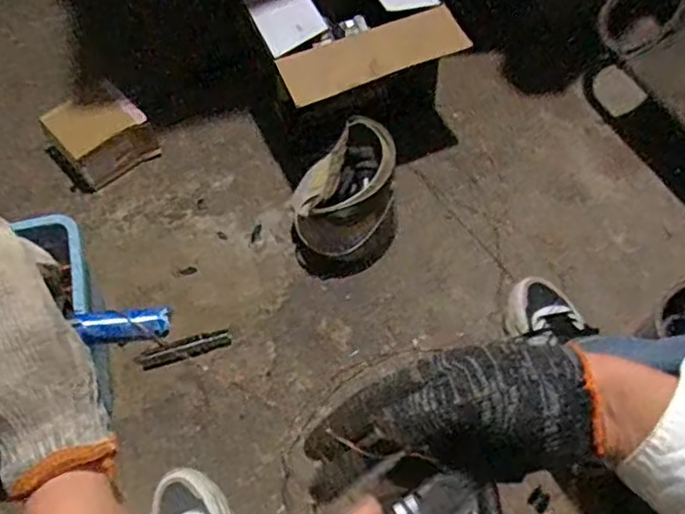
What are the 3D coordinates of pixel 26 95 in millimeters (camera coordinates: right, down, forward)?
(-575, -294, 1169)

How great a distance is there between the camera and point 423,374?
1.194 feet

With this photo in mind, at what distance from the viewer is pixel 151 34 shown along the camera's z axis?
104.5 cm

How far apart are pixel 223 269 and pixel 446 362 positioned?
650mm

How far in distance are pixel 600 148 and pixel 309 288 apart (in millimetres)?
509

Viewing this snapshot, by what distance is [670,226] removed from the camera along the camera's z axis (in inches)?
37.76

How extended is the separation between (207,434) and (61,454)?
582mm

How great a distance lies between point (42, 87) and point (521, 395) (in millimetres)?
1182

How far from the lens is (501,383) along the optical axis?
332 millimetres

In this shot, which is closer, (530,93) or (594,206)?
(594,206)

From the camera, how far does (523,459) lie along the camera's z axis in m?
0.33

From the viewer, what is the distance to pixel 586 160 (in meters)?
1.01

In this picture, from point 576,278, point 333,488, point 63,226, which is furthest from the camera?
point 576,278

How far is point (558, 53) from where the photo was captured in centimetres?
107.4

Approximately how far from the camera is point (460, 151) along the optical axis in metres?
1.04

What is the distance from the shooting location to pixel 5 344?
0.27 metres

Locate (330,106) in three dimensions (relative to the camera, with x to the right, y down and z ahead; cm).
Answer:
(-2.0, -24.5, 104.9)

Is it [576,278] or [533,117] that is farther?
[533,117]

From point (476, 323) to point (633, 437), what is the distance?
0.55 m

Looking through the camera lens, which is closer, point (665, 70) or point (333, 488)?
point (333, 488)

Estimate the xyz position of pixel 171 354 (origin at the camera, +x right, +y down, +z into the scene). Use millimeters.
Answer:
(-237, 135, 893)

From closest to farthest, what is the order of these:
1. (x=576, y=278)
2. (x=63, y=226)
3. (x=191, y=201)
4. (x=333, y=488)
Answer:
(x=333, y=488) < (x=63, y=226) < (x=576, y=278) < (x=191, y=201)

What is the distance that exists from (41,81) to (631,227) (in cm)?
108.0
